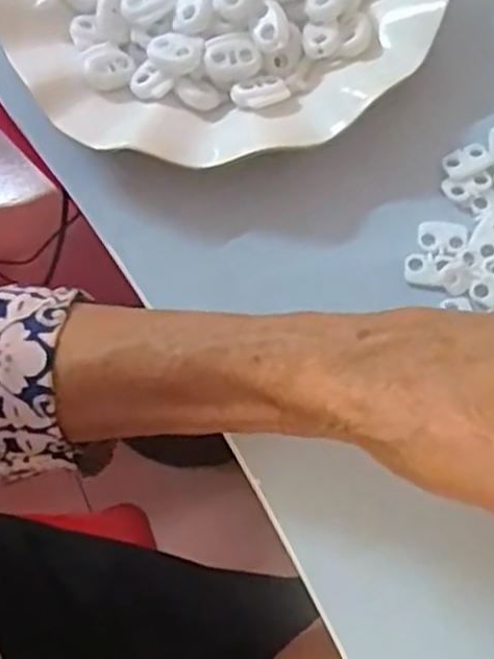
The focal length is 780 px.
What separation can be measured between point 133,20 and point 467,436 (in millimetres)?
214

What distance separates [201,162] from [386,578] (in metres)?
0.161

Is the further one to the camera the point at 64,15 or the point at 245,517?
the point at 245,517

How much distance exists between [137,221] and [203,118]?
4.8cm

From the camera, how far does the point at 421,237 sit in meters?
0.293

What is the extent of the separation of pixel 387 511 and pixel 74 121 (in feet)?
0.599

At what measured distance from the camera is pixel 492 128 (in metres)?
0.302

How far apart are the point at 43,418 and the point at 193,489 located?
0.771 m

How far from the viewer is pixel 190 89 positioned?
300 mm

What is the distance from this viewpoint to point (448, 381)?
7.72 inches

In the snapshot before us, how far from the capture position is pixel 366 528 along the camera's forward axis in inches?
10.50

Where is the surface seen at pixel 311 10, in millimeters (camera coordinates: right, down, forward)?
(25, -124, 300)

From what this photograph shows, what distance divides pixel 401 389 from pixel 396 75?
5.81 inches

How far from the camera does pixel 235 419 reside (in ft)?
0.791

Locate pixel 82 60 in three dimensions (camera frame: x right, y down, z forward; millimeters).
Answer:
(-64, -106, 307)

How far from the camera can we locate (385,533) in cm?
26.5

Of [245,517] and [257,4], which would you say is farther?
[245,517]

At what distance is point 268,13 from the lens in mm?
295

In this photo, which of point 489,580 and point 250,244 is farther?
point 250,244

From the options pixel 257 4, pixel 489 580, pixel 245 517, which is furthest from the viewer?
pixel 245 517

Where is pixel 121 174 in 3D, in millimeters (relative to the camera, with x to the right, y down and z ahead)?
(-48, -60, 302)

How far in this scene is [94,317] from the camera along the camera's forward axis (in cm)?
26.0

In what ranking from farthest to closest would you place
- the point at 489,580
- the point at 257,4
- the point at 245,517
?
the point at 245,517, the point at 257,4, the point at 489,580
